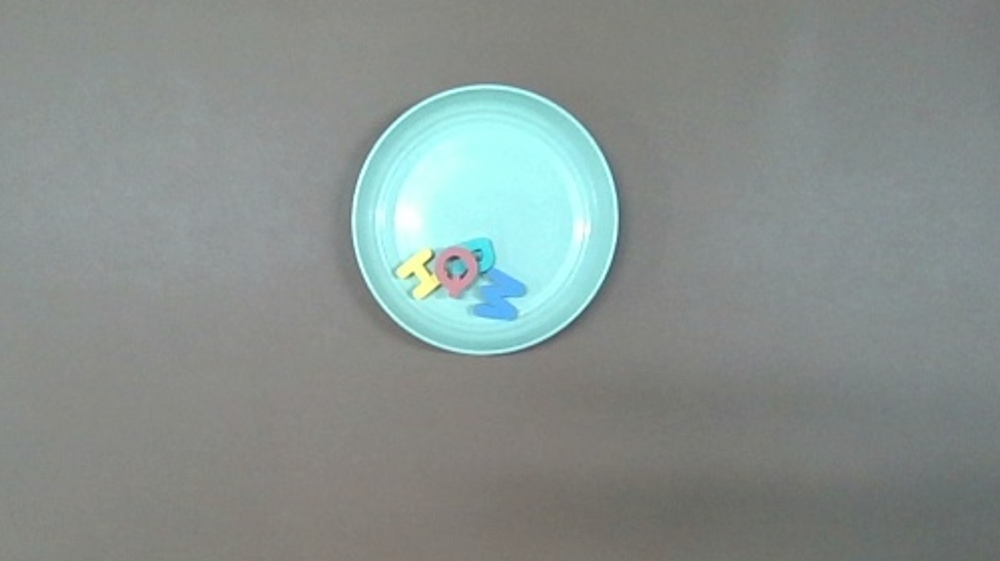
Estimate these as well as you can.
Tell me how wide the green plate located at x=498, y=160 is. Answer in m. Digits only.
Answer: 0.200
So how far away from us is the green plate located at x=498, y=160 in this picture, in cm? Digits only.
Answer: 59.4
